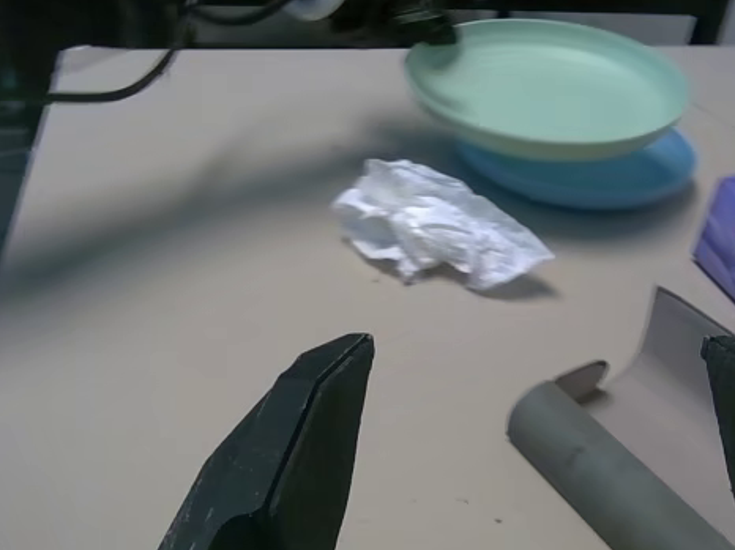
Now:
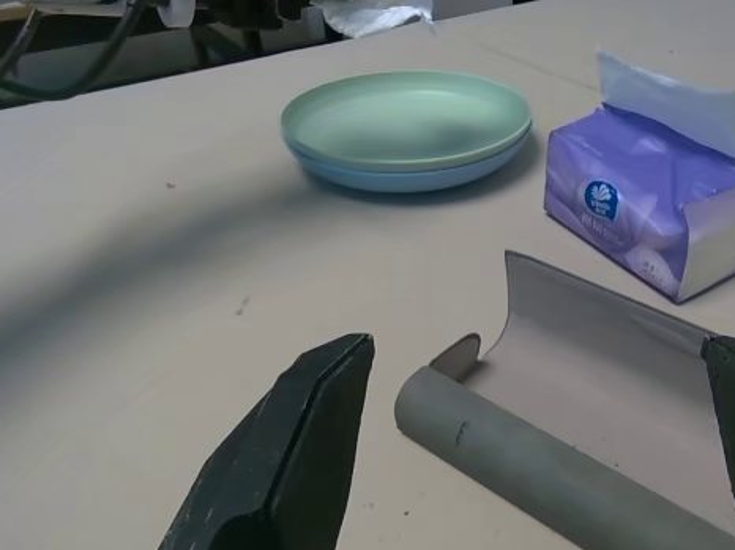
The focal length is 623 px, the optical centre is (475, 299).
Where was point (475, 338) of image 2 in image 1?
[602, 365]
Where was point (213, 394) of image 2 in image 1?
hidden
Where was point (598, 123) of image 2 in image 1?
out of view
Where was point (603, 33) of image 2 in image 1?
out of view
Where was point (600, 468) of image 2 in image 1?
[712, 534]
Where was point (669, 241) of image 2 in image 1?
out of view
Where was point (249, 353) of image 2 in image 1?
[380, 324]
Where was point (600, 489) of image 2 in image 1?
out of view
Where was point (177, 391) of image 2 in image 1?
[308, 342]
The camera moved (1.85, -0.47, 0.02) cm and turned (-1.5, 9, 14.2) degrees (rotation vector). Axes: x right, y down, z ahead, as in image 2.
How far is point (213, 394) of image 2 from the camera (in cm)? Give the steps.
Match in image 1: hidden, so can't triangulate
Depth ≈ 28.0 cm
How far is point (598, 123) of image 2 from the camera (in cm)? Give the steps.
Match in image 1: out of view, so can't triangulate
Depth ≈ 37.8 cm
